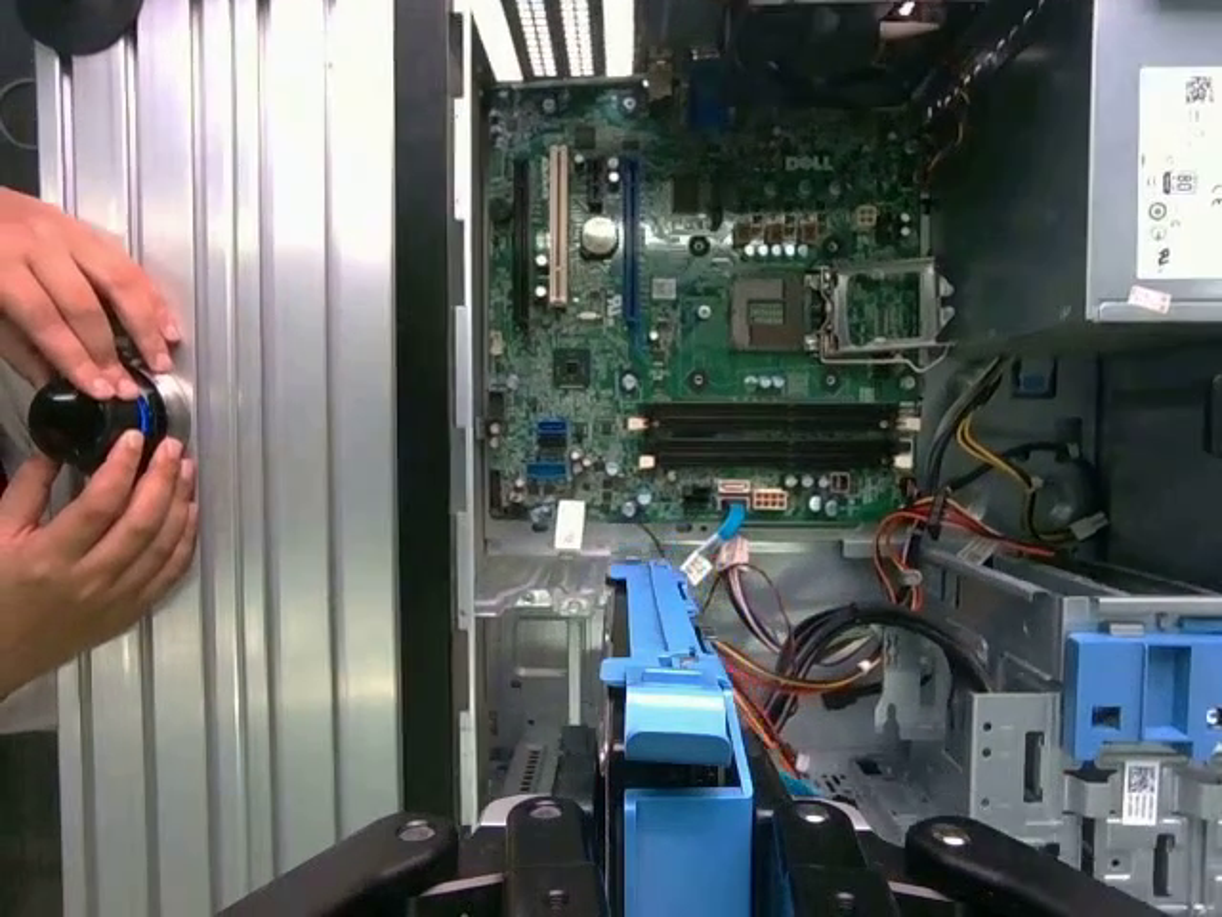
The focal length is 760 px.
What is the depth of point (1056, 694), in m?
0.289
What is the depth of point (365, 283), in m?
0.445
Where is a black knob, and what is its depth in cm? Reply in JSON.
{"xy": [73, 428], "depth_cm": 40.4}
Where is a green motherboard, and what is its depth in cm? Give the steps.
Location: (701, 291)
Opposite edges: (703, 520), (711, 131)
Size in the image = sqrt((711 - 703)^2 + (520 - 131)^2) = 389 px
Actual size ≈ 22.1 cm
Depth = focal length * actual size / size in the image = 760 * 22.1 / 389 = 43.2 cm
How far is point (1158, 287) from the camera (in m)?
0.281
